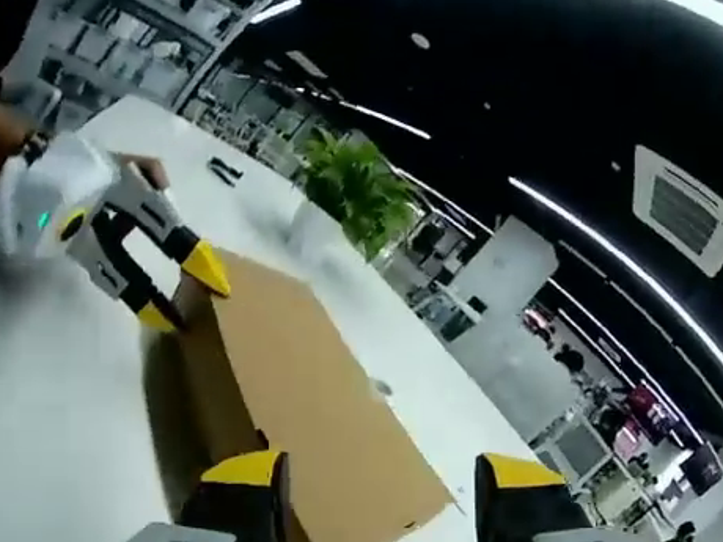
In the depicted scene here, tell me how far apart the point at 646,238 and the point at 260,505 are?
3.74 m

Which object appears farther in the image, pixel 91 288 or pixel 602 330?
pixel 602 330

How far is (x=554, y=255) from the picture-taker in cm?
479.3

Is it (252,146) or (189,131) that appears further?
(252,146)

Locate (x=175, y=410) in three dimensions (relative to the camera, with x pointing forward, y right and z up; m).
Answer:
(0.223, -0.156, -0.111)

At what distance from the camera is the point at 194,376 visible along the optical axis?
8.59 inches

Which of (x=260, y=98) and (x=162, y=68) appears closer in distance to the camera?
(x=162, y=68)

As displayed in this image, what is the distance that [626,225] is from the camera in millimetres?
2567

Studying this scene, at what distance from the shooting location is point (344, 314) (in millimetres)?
687

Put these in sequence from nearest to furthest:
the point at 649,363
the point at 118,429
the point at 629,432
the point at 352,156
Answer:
1. the point at 118,429
2. the point at 352,156
3. the point at 629,432
4. the point at 649,363

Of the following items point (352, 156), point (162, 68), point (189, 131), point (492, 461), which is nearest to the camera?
point (492, 461)

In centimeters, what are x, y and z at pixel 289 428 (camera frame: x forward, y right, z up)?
(17.5, -4.3, -9.1)

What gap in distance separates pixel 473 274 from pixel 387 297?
4.34 meters

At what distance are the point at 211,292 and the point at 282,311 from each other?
73mm

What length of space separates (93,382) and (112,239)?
113 mm

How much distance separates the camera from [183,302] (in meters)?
0.26

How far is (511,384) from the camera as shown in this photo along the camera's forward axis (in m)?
0.99

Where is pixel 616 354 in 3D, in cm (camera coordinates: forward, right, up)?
(441.5, 452.4, -134.1)

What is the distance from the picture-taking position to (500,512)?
62 millimetres

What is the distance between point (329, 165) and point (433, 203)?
4.71 m

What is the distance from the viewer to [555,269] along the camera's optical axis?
4790 millimetres

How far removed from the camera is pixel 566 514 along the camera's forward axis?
5.5cm

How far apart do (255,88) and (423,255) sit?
4.15 m
